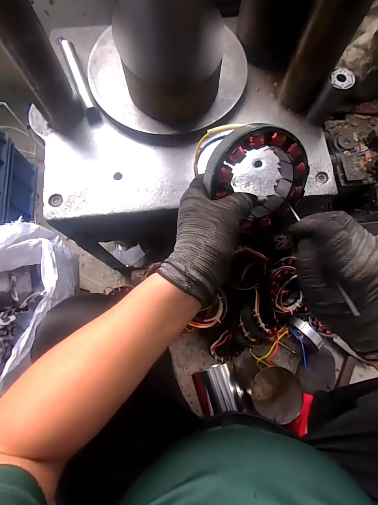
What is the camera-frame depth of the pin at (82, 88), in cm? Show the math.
Edge pixels: (62, 37), (96, 127)
Actual size across the line of sight ≈ 16.3 cm
Apparent size = √((96 - 62)² + (127 - 37)²) = 96 px
Focal length ≈ 250 px
Depth = focal length · actual size / apparent size = 250 · 16.3 / 96 = 42.4 cm
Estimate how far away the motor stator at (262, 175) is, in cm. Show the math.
Edge pixels: (280, 126), (212, 199)
Actual size across the line of sight ≈ 11.3 cm
Apparent size = √((280 - 212)² + (199 - 126)²) = 100 px
Depth = focal length · actual size / apparent size = 250 · 11.3 / 100 = 28.2 cm
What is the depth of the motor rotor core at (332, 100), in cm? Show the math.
Edge pixels: (348, 69), (315, 125)
Actual size across the line of sight ≈ 10.1 cm
Apparent size = √((348 - 315)² + (125 - 69)²) = 65 px
Depth = focal length · actual size / apparent size = 250 · 10.1 / 65 = 38.8 cm
